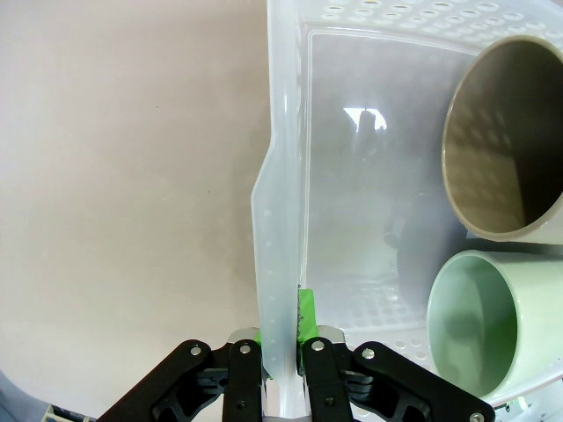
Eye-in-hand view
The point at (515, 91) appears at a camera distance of 14.2 cm.
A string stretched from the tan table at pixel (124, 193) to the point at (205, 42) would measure 10.5 cm.
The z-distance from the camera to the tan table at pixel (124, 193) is 18.6 cm.
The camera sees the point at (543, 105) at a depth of 13.8 cm.
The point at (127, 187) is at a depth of 18.4 cm.
